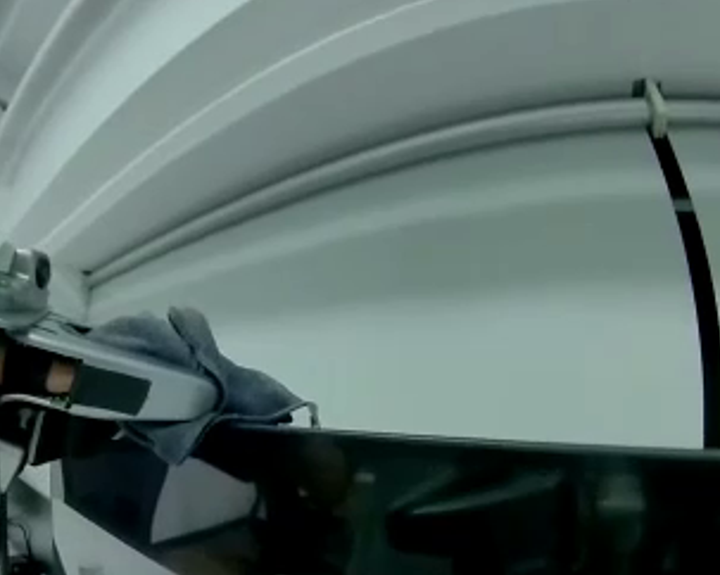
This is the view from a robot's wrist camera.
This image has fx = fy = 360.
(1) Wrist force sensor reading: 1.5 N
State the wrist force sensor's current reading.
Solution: 1.5 N
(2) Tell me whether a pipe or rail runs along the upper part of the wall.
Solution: Yes, a pale pipe or rail runs along the upper part of the wall.
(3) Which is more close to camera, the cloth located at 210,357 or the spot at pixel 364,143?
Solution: That would be the cloth located at 210,357.
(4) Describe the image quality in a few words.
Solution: Slightly blurry, with a greenish tint.
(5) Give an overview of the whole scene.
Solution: A wide-angle view looks up at a pale wall and ceiling, with a light pipe curving along the wall and a black strip hanging down on the right. A glossy dark panel that looks like a screen fills the bottom, showing faint reflections. On the left, a blue-grey cloth is draped over the end of a light-coloured piece of equipment.
